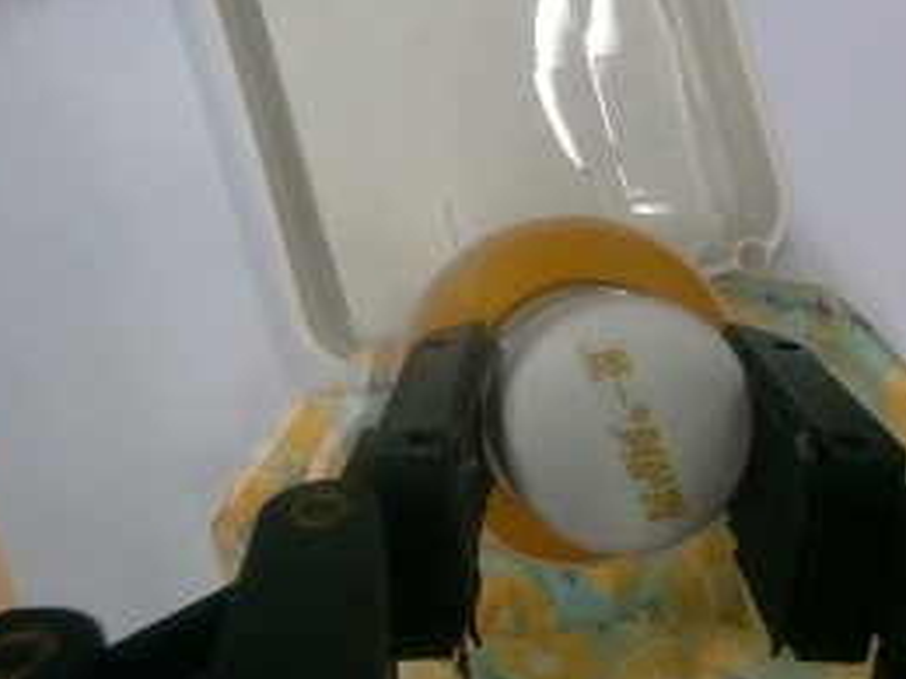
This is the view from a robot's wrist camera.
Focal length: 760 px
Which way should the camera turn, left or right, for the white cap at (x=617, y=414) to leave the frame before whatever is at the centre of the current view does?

left

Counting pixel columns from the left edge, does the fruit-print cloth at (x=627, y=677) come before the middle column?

no

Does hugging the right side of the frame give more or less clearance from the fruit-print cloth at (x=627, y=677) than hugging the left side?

less

